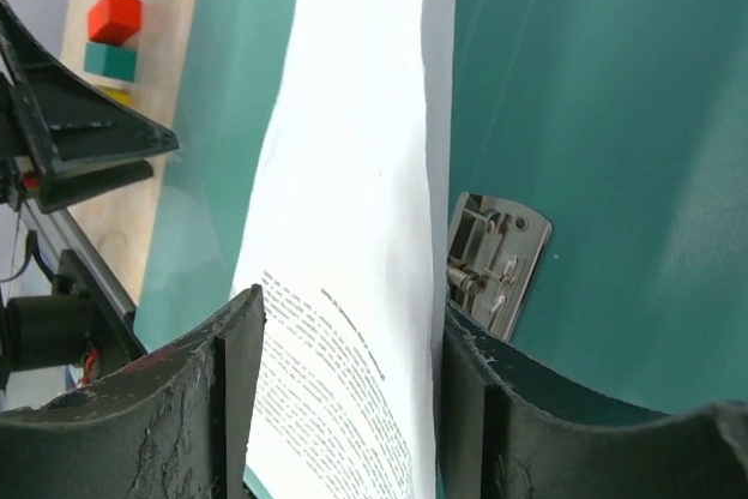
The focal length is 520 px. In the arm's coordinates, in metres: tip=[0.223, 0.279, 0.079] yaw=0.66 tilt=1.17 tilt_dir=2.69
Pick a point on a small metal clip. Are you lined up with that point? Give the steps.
Small metal clip: at (501, 233)
Where the gripper would land if lowered vertically: (469, 295)
Gap right in the image: about 0.016 m
Gap up in the image: about 0.023 m
Image right, in the arm's axes = (cos(yaw), sin(yaw)) = (cos(0.66), sin(0.66)) = (0.790, 0.613)
Image up, in the arm's axes = (-sin(yaw), cos(yaw)) = (-0.613, 0.790)
Move = gap right * image right + gap up * image up = 0.016 * (0.790, 0.613) + 0.023 * (-0.613, 0.790) = (-0.001, 0.028) m
New position = tip + move = (0.223, 0.279) + (-0.001, 0.028) = (0.222, 0.307) m
Distance to move = sqrt((-0.001)^2 + 0.028^2) = 0.028 m
Lined up (within 0.02 m)? 0.028 >= 0.02, so no
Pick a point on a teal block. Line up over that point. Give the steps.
Teal block: at (109, 61)
Where the gripper would land if lowered vertically: (469, 295)
Gap right in the image: about -0.311 m
Gap up in the image: about 0.178 m
Image right, in the arm's axes = (cos(yaw), sin(yaw)) = (cos(0.66), sin(0.66)) = (0.790, 0.613)
Image up, in the arm's axes = (-sin(yaw), cos(yaw)) = (-0.613, 0.790)
Move = gap right * image right + gap up * image up = -0.311 * (0.790, 0.613) + 0.178 * (-0.613, 0.790) = (-0.355, -0.050) m
New position = tip + move = (0.223, 0.279) + (-0.355, -0.050) = (-0.132, 0.229) m
Distance to move = sqrt((-0.355)^2 + (-0.050)^2) = 0.359 m
Lined up before the move (within 0.02 m)? 0.359 >= 0.02, so no
